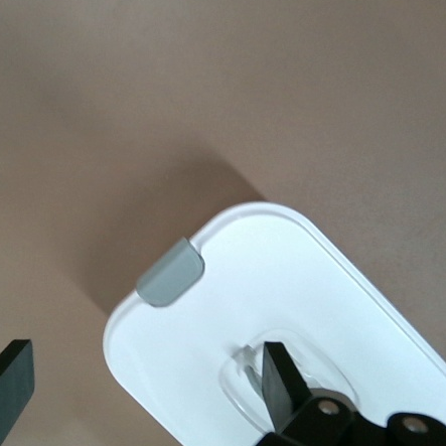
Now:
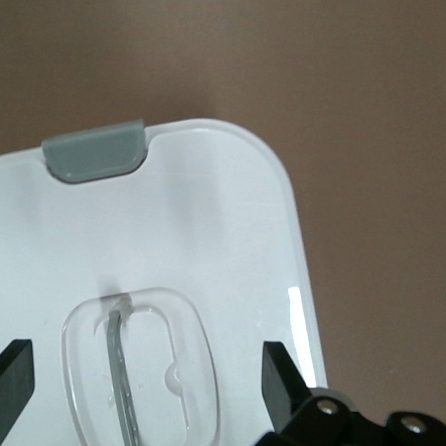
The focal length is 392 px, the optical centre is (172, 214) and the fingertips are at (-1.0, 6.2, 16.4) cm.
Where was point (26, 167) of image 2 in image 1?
[137, 311]
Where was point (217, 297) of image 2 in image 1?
[303, 316]
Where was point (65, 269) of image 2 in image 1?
[199, 353]
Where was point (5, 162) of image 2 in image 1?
[123, 315]
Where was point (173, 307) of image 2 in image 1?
[279, 336]
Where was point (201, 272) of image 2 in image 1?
[284, 308]
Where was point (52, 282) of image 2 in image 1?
[197, 364]
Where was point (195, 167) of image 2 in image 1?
[241, 249]
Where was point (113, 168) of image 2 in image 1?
[189, 282]
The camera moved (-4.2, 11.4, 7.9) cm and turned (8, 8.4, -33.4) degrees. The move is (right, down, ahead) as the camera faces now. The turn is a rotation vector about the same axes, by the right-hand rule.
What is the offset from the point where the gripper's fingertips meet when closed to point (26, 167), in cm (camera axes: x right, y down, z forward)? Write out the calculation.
Match in image 1: (137, 311)
Lens distortion: small
Corrected for the turn = (137, 311) rotated by (-8, -8.4, 33.4) degrees = (10, 317)
Disparity in y = 317 - 167 = 150 px
Pixels from centre = 317 - 214 = 103 px
Depth = (focal length · move down - pixels from centre · move ahead) / disparity = (392 · 11.4 - 103 · 7.9) / 150 = (4468.8 - 813.7) / 150 = 3655.1 / 150 = 24.4 cm
Right of the camera = (x - centre x) · depth / focal length = (26 - 172) · 24.4 / 392 = -9.1 cm
Down from the camera = (y - centre y) · depth / focal length = (167 - 214) · 24.4 / 392 = -2.9 cm
Offset = (right, down, depth) - fingertips = (-9.1, -2.9, 24.4) - (-1.0, 6.2, 16.4) = (-8.1, -9.1, 8.0) cm
Between the fingers? no
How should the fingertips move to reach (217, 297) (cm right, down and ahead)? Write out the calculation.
Match in image 1: (303, 316)
Lens distortion: small
Corrected for the turn = (303, 316) rotated by (-8, -8.4, 33.4) degrees = (155, 413)
Disparity in y = 413 - 297 = 116 px
Pixels from centre = 413 - 214 = 199 px
Depth = (focal length · move down - pixels from centre · move ahead) / disparity = (392 · 11.4 - 199 · 7.9) / 116 = (4468.8 - 1572.1) / 116 = 2896.7 / 116 = 25.0 cm
Right of the camera = (x - centre x) · depth / focal length = (217 - 172) · 25.0 / 392 = 2.9 cm
Down from the camera = (y - centre y) · depth / focal length = (297 - 214) · 25.0 / 392 = 5.3 cm
Offset = (right, down, depth) - fingertips = (2.9, 5.3, 25.0) - (-1.0, 6.2, 16.4) = (3.9, -0.9, 8.6) cm
Between the fingers? no
